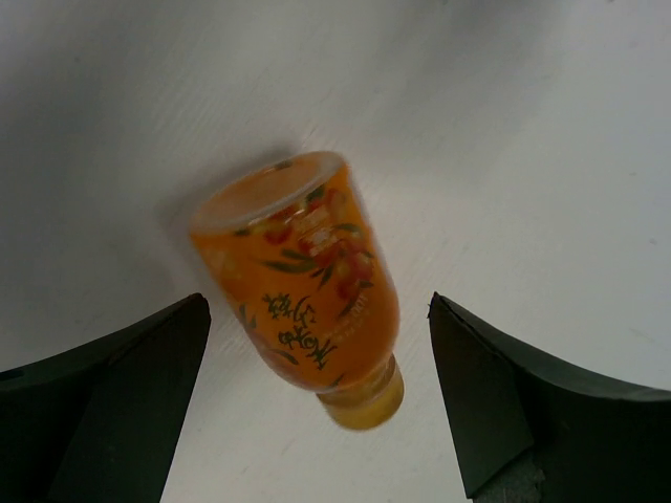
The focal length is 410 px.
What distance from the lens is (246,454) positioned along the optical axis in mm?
216

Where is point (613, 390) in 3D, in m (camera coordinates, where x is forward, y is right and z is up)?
(0.066, 0.046, -0.022)

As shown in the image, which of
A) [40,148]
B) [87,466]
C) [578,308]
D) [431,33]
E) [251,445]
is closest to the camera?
[87,466]

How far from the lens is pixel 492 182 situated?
224mm

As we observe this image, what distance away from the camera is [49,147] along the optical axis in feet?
0.521

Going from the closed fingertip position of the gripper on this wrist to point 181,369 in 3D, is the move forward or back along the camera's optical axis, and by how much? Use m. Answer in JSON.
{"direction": "back", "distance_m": 0.026}

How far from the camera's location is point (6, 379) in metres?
0.075

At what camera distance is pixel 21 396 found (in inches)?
2.42

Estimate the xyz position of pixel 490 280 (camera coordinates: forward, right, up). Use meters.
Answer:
(0.238, 0.090, -0.013)

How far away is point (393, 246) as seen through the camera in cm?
21.5

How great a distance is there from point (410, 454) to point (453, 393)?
0.509 ft

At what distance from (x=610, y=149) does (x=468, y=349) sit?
21.0 centimetres

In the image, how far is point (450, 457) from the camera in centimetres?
26.0

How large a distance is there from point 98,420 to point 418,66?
0.629ft

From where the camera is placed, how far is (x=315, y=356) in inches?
5.30

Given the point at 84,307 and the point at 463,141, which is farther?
the point at 463,141

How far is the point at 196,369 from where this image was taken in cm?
13.4

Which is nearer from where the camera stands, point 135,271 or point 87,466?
point 87,466

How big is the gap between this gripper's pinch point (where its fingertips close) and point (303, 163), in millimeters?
53

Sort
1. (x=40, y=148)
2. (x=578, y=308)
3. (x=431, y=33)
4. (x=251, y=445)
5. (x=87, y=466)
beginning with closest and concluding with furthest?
(x=87, y=466) < (x=40, y=148) < (x=431, y=33) < (x=251, y=445) < (x=578, y=308)

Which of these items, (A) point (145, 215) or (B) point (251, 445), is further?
(B) point (251, 445)

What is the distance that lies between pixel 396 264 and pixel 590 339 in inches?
6.27

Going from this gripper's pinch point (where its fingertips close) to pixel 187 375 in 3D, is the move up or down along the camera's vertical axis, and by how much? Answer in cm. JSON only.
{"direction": "down", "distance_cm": 2.0}

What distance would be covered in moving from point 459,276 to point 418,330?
3.8cm

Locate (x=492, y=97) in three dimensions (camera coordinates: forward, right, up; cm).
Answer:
(21.2, 8.1, 8.3)

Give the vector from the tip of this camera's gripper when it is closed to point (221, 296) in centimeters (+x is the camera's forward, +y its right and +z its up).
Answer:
(4.4, -4.7, -0.1)

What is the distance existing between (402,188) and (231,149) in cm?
8.6
